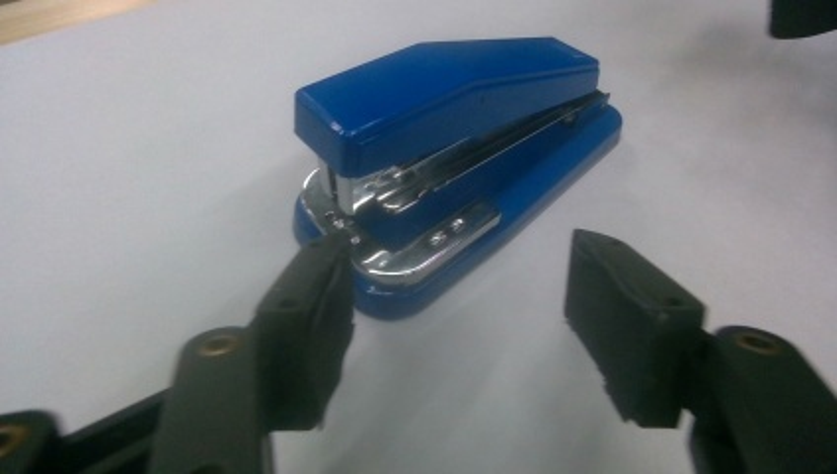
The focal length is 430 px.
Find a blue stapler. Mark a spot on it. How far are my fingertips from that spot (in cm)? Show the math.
Where the fingertips would meet: pixel (455, 265), depth ≈ 11.4 cm
Blue stapler: pixel (455, 131), depth ≈ 11.4 cm
Forward = object depth - fingertip depth = 11.4 - 11.4 = 0.0 cm
Right of the fingertips ≈ 0.0 cm
Down from the fingertips ≈ -3.6 cm
Distance = sqrt(forward^2 + right^2 + down^2) = sqrt(0.0^2 + 0.0^2 + (-3.6)^2) = 3.6 cm
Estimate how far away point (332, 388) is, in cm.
8.0
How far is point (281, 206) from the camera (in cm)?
15.3
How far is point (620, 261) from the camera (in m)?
0.082
